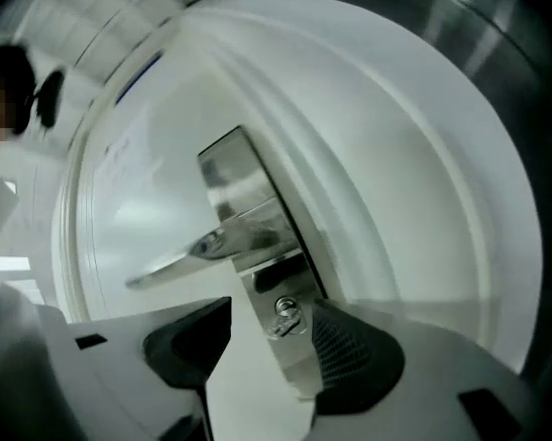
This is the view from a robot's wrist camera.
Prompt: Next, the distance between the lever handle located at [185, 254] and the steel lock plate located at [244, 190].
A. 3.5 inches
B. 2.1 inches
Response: A

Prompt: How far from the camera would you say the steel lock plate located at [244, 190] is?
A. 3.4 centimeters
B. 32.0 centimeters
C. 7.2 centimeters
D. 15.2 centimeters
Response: D

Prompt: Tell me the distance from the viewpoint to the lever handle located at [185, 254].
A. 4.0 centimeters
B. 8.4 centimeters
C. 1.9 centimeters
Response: B

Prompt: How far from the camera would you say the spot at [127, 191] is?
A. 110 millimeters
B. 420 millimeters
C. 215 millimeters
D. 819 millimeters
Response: C

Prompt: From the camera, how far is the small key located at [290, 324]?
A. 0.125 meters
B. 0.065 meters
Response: A

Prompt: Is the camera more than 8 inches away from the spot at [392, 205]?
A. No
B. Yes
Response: A

